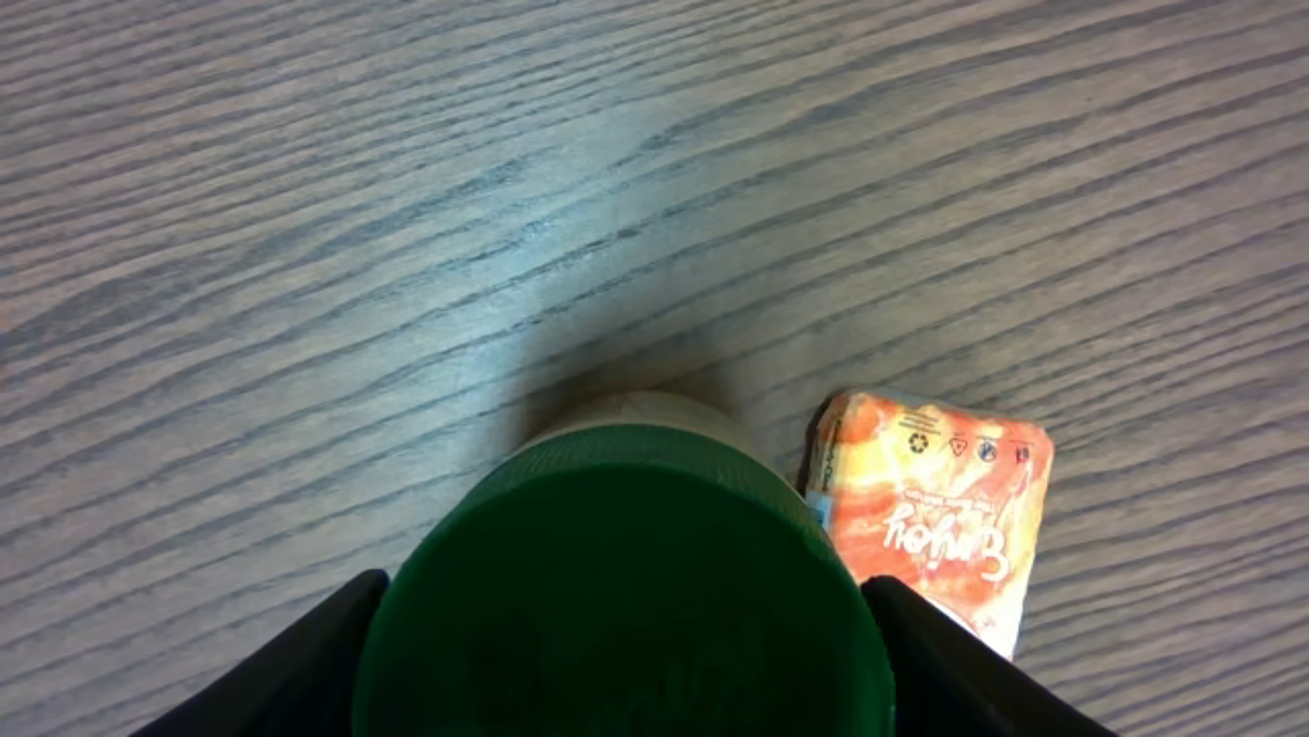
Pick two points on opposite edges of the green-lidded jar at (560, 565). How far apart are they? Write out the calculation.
True span ≈ 4.8 cm
Edge pixels: (403, 565), (841, 565)
Span in pixels = 841 - 403 = 438 px
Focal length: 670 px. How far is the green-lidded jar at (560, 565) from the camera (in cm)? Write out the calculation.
Distance = focal length × true span / span in pixels = 670 × 4.8 / 438 = 7.3 cm
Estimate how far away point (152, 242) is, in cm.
16.6
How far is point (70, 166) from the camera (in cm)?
16.4
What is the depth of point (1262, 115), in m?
0.183
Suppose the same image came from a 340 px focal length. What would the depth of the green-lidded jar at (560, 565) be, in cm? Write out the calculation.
Distance = focal length × true span / span in pixels = 340 × 4.8 / 438 = 3.7 cm
